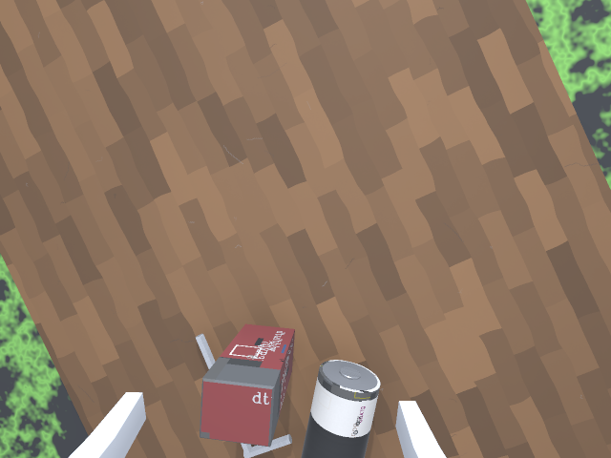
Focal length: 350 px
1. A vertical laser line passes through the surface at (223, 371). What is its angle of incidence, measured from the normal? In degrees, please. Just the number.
90
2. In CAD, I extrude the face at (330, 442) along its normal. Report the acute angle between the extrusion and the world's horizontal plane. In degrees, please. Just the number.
75
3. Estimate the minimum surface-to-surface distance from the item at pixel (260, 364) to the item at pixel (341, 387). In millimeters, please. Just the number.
15
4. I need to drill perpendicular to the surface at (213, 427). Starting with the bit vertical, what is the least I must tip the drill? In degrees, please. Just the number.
0
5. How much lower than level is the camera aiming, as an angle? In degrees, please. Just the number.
84
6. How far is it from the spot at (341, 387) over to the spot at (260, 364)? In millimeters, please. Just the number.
44
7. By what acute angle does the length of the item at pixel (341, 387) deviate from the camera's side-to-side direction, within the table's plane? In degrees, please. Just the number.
79
